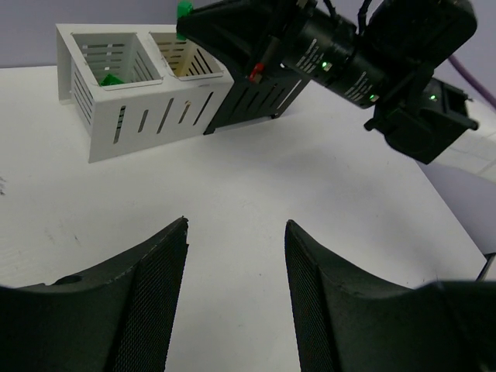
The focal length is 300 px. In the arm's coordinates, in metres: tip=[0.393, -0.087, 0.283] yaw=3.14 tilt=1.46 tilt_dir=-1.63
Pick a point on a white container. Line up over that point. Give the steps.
White container: pixel (176, 87)
Spot straight below the gripper: (143, 311)
Gap right in the picture ≈ -0.026 m (as if seen from straight overhead; perspective puts the point's pixel right of the landing spot)
Gap up in the picture ≈ 0.233 m
Picture right, in the arm's axes = (cos(yaw), sin(yaw)) = (cos(3.14), sin(3.14)) = (-1.000, 0.002)
Picture up, in the arm's axes = (-sin(yaw), cos(yaw)) = (-0.002, -1.000)
Move = gap right · picture right + gap up · picture up = -0.026 · (-1.000, 0.002) + 0.233 · (-0.002, -1.000) = (0.026, -0.233) m
Target = tip + move = (0.393, -0.087) + (0.026, -0.233) = (0.419, -0.320) m
Distance to move = √(0.026² + (-0.233)²) = 0.234 m
Lined up already (within 0.02 m)? 0.234 ≥ 0.02, so no
